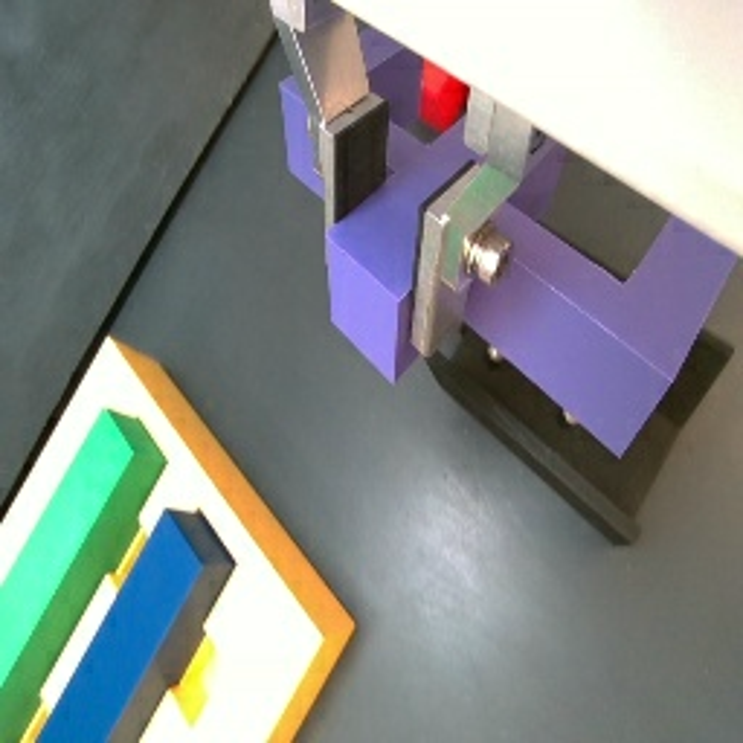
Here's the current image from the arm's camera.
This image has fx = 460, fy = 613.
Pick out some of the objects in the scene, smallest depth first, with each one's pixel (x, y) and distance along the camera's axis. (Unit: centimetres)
- blue block: [152, 631], 23.7 cm
- black plastic part: [608, 489], 24.5 cm
- green block: [88, 523], 26.6 cm
- yellow block: [193, 692], 26.7 cm
- yellow block: [123, 570], 29.8 cm
- red plastic part: [442, 97], 31.0 cm

